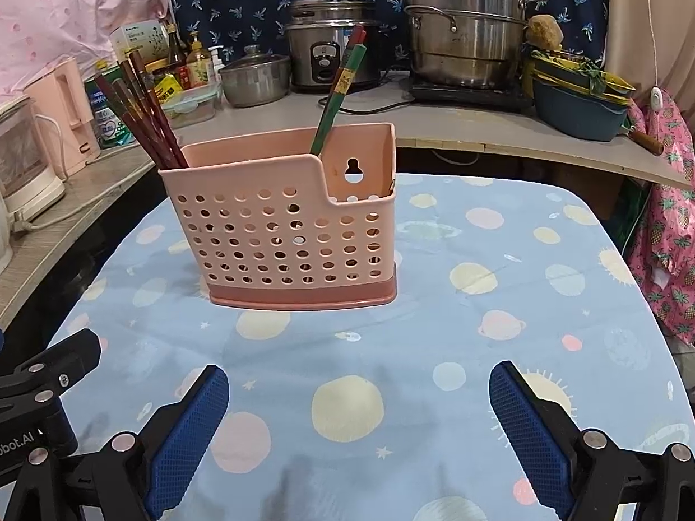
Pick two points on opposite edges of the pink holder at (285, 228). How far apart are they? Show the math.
Physical size ≈ 15.9 cm
Edge pixels: (276, 131), (288, 310)
Size in the image = √((288 − 276)² + (310 − 131)²) = 179 px
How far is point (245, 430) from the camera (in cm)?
22.6
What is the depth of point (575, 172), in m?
0.609
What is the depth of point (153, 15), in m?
0.795
